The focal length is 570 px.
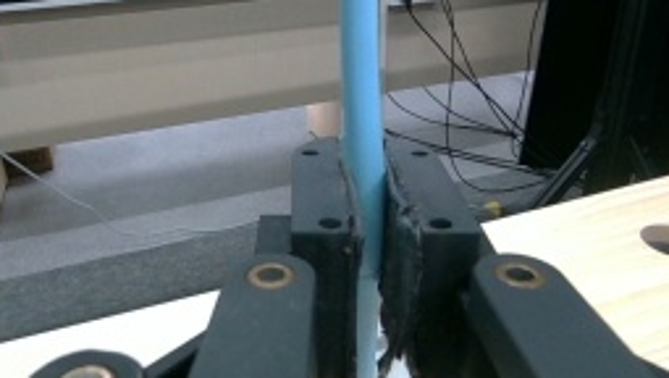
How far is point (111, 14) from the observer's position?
1321 millimetres

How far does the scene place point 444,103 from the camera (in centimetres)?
211.3

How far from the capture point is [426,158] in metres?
0.104

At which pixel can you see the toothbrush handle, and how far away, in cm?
(363, 93), 9.5 cm

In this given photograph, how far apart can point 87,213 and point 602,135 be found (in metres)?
1.495

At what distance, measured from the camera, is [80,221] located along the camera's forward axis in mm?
1712

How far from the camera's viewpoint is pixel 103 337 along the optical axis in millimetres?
387

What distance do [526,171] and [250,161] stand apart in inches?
37.48

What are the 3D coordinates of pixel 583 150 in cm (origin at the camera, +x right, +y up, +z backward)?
(64.6, 10.1, -149.5)

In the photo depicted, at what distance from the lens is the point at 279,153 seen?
212.6cm

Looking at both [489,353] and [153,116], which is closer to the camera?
[489,353]

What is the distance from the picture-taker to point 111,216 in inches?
68.64

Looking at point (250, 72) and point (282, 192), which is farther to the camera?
point (282, 192)

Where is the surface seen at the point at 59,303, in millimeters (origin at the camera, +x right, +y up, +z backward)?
(-676, -279, -1394)

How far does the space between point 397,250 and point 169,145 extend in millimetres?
2207

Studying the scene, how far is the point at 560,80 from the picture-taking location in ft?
4.862

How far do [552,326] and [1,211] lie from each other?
78.86 inches

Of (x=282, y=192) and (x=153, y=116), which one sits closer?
(x=153, y=116)
